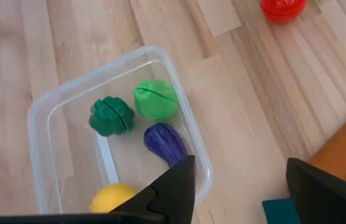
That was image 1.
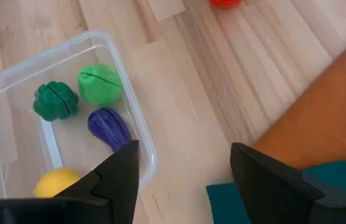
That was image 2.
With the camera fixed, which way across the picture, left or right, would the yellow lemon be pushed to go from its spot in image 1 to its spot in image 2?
Left

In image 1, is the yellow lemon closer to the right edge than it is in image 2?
Yes

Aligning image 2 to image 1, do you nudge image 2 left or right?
Right

